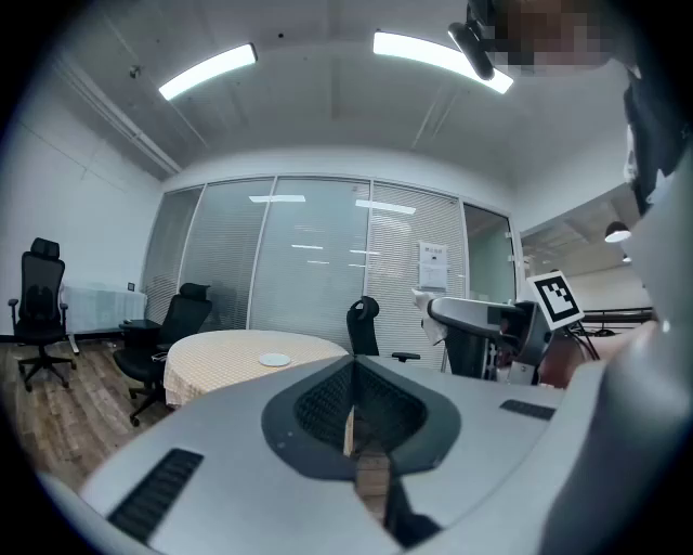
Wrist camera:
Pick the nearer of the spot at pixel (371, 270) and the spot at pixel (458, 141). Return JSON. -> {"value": "spot at pixel (371, 270)"}
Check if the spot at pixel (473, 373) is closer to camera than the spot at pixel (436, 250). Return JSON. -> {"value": true}
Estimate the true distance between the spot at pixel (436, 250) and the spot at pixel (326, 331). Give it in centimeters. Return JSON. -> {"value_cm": 138}
